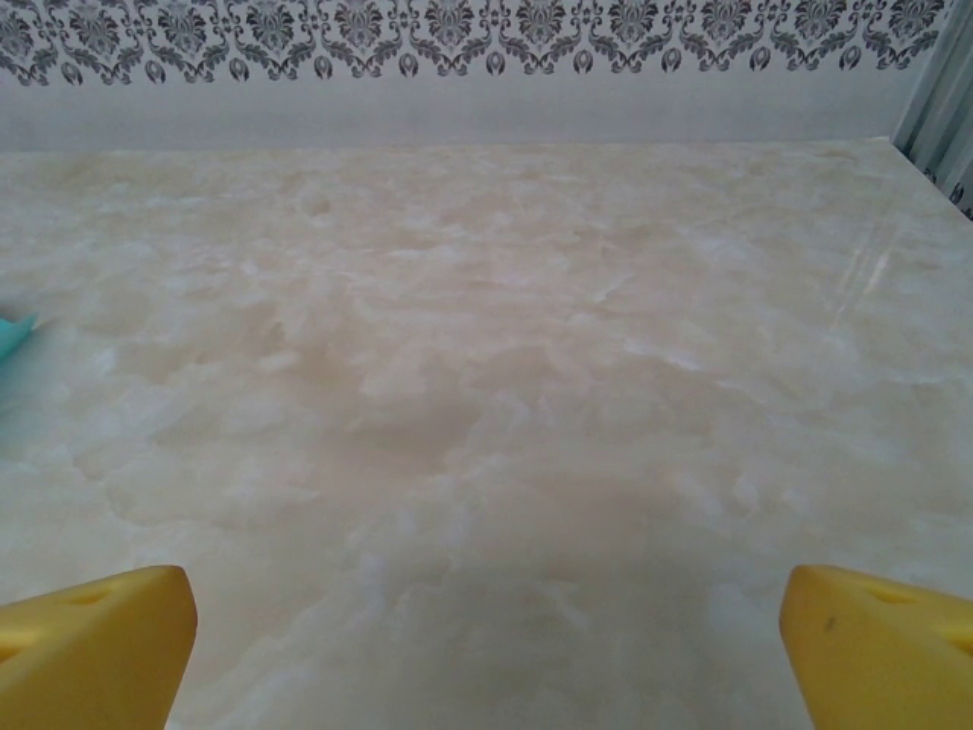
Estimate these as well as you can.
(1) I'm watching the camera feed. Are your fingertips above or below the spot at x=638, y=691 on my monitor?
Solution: above
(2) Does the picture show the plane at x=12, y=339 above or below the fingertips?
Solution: above
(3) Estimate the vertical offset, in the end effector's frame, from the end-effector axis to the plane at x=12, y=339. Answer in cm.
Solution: 3 down
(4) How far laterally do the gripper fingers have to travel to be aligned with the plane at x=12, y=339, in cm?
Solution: 21 to the left
